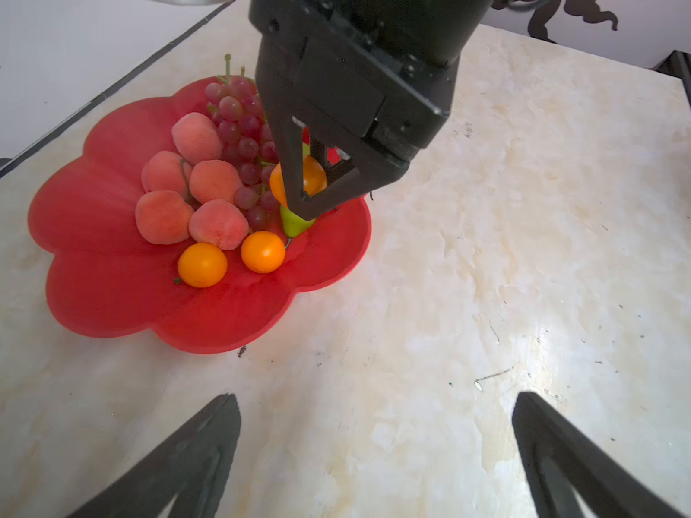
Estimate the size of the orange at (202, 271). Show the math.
Physical size ~ 3.1 cm
Edges: (202, 243), (202, 287)
Size in the image = 287 - 243 = 44 px
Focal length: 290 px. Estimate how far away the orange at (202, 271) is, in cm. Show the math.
Distance from the camera = focal length * physical size / size in the image = 290 * 3.1 / 44 = 20.4 cm
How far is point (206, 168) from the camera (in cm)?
24.4
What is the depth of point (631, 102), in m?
0.41
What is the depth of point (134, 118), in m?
0.26
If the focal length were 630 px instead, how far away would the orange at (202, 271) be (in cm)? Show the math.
Distance from the camera = focal length * physical size / size in the image = 630 * 3.1 / 44 = 44.4 cm
